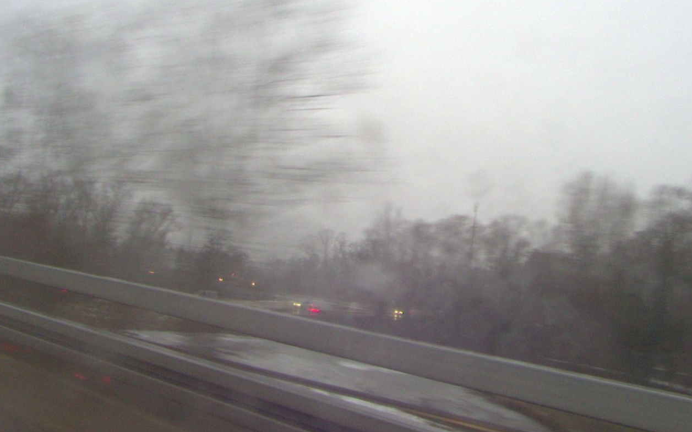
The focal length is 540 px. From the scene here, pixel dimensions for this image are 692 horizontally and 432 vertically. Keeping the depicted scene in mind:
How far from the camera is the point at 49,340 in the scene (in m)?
4.77

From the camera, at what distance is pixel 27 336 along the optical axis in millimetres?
5025

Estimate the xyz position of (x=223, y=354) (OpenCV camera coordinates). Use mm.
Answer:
(-2243, 2448, 9938)

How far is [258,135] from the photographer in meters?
12.1

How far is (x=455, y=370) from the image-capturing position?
212 feet

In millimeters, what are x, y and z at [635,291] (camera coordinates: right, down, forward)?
(27435, 6847, 49238)

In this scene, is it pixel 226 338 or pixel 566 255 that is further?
pixel 566 255

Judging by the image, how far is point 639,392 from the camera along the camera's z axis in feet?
157

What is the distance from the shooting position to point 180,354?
34.7 ft

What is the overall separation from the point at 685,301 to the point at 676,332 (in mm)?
10221

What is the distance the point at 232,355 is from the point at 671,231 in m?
50.5

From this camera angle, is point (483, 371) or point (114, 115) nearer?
point (114, 115)

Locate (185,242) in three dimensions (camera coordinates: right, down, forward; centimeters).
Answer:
(-305, 51, 1065)

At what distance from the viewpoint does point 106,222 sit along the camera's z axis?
12901 millimetres

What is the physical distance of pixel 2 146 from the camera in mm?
16696

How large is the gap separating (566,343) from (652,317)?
1122 centimetres

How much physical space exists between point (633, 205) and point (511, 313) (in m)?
25.6

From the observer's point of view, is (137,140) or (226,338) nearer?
(226,338)

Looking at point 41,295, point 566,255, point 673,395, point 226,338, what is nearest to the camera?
point 226,338

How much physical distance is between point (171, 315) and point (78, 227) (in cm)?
1003

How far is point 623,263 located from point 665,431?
1724 centimetres

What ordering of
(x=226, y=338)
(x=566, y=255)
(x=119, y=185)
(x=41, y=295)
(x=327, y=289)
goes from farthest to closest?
(x=566, y=255) → (x=119, y=185) → (x=327, y=289) → (x=41, y=295) → (x=226, y=338)

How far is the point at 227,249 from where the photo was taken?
10585 mm
